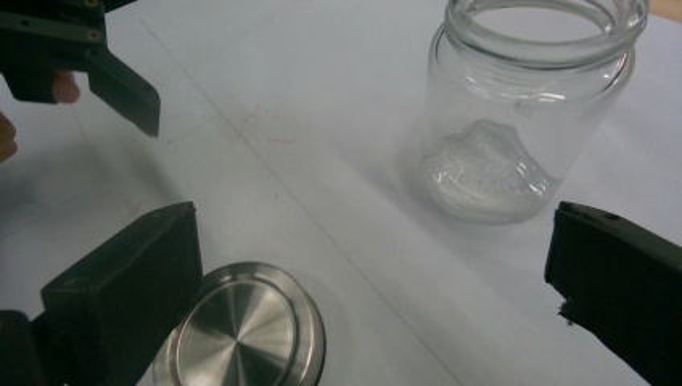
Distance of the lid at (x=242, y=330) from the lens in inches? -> 6.0 inches
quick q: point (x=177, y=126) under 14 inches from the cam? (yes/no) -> yes
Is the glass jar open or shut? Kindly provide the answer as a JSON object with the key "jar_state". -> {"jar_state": "open"}
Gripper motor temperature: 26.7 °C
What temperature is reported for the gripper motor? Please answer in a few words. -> 26.7 °C
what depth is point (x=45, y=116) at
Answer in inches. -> 11.3 inches
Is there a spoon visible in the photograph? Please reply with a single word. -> No
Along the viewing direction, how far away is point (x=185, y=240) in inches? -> 3.0 inches
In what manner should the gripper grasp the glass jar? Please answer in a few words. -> Gently, around its sides
